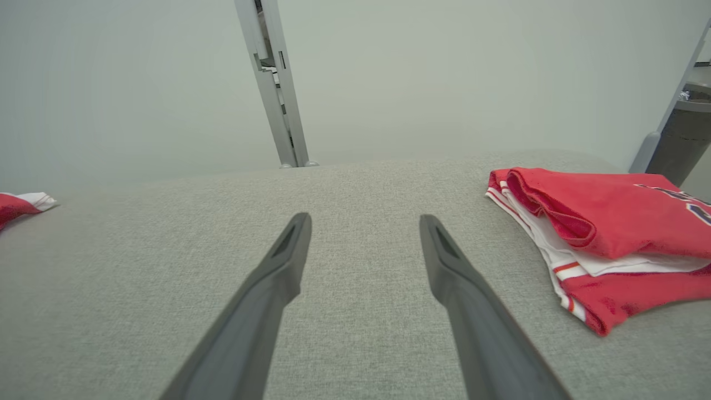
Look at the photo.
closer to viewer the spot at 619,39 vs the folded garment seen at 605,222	the folded garment seen at 605,222
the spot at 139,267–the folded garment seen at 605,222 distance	404 millimeters
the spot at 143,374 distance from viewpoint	176 millimeters
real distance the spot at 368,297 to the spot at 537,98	691 millimeters
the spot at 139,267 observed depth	255 millimeters
